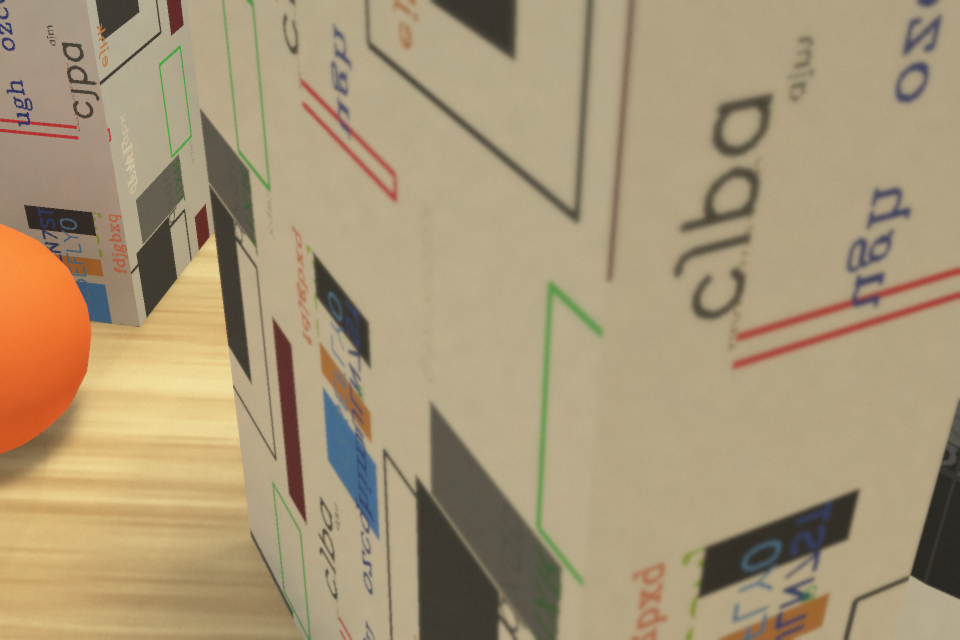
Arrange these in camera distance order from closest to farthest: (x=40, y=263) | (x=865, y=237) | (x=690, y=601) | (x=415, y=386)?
(x=865, y=237) < (x=690, y=601) < (x=415, y=386) < (x=40, y=263)

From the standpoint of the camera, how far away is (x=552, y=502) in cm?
15.3

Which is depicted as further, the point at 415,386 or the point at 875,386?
the point at 415,386

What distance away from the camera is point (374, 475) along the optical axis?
0.723 ft

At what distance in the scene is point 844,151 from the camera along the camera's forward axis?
0.440 ft

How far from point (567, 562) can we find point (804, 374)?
0.04 metres

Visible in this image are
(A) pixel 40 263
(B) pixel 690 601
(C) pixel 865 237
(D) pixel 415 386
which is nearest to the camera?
(C) pixel 865 237

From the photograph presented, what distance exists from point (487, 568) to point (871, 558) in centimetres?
5.6

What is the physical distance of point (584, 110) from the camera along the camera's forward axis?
12.3 centimetres

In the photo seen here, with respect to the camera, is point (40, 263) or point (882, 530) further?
point (40, 263)

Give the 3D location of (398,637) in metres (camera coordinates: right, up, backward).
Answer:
(-0.015, -0.059, -0.232)

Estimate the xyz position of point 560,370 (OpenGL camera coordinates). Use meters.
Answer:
(0.009, -0.006, -0.142)

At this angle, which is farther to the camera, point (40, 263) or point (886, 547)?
point (40, 263)

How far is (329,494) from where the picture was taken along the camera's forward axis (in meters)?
0.25

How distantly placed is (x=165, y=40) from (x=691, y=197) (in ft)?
1.10

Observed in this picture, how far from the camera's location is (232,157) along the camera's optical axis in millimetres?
258

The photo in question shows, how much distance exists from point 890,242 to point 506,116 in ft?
0.16

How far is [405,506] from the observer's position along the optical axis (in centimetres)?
20.8

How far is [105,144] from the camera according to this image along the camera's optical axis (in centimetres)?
39.4

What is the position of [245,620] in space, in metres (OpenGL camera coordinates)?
(-0.060, -0.077, -0.319)

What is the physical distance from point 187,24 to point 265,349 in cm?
21.0

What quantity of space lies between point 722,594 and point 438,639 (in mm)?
61

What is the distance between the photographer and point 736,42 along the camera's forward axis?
12.0cm
